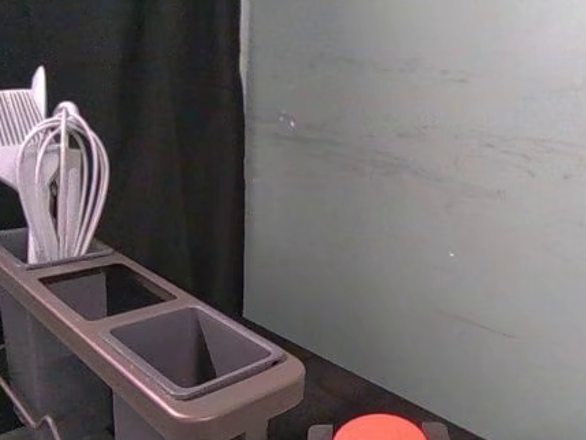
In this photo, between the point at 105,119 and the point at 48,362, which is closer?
the point at 48,362

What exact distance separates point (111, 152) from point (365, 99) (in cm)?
43.0

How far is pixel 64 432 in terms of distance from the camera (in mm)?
339

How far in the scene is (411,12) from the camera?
2.426 feet

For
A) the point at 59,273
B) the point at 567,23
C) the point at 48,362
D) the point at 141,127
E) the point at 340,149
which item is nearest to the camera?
the point at 59,273

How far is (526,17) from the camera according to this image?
63.5 centimetres

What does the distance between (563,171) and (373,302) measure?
36.3 cm

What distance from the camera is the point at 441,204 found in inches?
29.61

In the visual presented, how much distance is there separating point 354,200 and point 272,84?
0.834ft

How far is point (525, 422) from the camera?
0.715m

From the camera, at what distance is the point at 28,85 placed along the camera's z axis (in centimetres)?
82.8

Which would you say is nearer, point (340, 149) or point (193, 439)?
point (193, 439)

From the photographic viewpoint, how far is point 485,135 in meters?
0.693

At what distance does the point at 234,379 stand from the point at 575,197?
0.565 meters

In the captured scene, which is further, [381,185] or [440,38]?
[381,185]

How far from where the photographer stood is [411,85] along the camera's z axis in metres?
0.756

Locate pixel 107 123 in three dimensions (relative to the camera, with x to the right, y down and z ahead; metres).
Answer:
(-0.300, -0.156, 0.910)

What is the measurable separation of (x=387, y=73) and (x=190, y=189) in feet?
1.385

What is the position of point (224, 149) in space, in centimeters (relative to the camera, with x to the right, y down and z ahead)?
(-11.9, -12.4, 97.9)

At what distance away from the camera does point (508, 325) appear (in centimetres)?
71.0

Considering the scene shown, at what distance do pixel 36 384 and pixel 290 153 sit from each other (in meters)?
0.665

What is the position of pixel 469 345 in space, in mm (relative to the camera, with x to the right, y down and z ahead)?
(256, 182, 756)

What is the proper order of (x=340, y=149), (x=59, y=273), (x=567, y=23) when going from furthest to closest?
(x=340, y=149) > (x=567, y=23) > (x=59, y=273)
